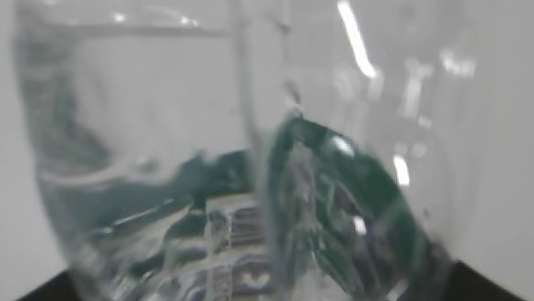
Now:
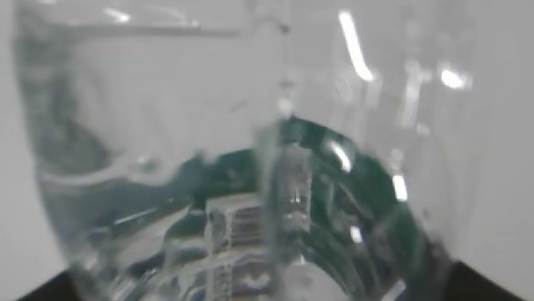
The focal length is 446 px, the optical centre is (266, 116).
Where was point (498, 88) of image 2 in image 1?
[501, 77]
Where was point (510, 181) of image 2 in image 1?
[518, 170]
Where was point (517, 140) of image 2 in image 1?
[523, 129]
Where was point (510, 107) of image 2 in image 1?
[515, 95]
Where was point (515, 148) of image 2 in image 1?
[521, 136]
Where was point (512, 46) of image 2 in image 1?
[514, 35]
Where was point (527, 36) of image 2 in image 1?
[528, 24]
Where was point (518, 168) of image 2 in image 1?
[525, 156]
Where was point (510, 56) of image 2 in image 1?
[512, 44]
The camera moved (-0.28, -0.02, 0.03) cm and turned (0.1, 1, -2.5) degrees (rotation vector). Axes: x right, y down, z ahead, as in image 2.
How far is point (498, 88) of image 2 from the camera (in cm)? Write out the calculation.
Match in image 1: (501, 77)
Lens distortion: small
Without the rotation = (501, 77) rotated by (-0.1, -1, 2.5) degrees = (493, 88)
Parallax in x = 493 − 498 = -5 px, too small to triangulate
Estimated depth ≈ 28.6 cm
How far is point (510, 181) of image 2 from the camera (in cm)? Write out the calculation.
Match in image 1: (518, 170)
Lens distortion: small
Without the rotation = (518, 170) rotated by (-0.1, -1, 2.5) degrees = (505, 181)
Parallax in x = 505 − 510 = -5 px, too small to triangulate
Estimated depth ≈ 27.9 cm
